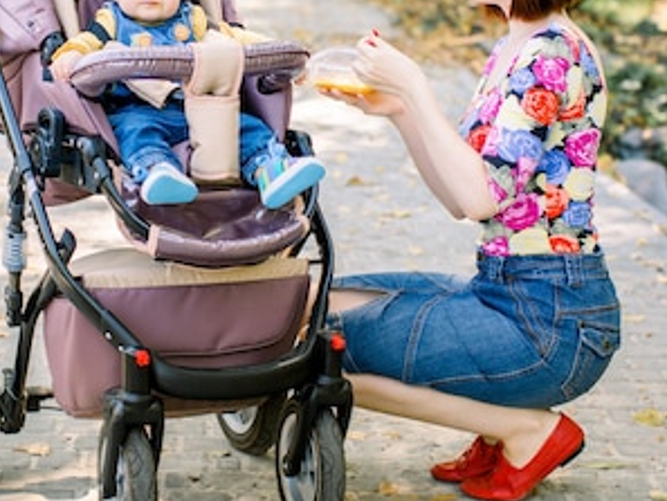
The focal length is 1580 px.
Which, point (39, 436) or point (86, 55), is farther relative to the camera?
point (39, 436)

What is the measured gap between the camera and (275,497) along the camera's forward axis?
15.8 feet

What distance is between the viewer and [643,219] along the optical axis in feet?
28.0

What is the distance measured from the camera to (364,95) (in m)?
4.32

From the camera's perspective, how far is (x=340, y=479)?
4.31 m

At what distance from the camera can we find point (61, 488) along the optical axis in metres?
4.80

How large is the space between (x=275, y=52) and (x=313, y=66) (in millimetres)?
202

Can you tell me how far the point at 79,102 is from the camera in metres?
4.25

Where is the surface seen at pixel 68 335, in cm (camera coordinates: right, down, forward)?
(-71, 23, 419)

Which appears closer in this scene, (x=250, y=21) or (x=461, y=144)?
(x=461, y=144)

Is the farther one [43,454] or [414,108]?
[43,454]

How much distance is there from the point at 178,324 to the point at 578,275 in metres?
1.15

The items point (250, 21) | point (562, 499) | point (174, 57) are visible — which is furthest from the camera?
point (250, 21)

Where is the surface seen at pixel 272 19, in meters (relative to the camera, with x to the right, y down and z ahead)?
(-0.62, -2.37, 16.04)

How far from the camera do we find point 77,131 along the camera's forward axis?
4370 mm

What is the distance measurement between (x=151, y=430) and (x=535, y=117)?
4.37 feet

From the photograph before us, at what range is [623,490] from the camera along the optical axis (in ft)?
16.3

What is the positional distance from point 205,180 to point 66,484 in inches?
47.1

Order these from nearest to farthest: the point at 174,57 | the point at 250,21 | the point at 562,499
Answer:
1. the point at 174,57
2. the point at 562,499
3. the point at 250,21

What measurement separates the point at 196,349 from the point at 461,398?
33.8 inches

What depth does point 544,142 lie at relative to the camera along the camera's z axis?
4380 mm

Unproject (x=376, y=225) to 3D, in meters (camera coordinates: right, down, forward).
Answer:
(0.22, -0.13, 8.22)

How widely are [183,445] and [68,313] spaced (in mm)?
1137
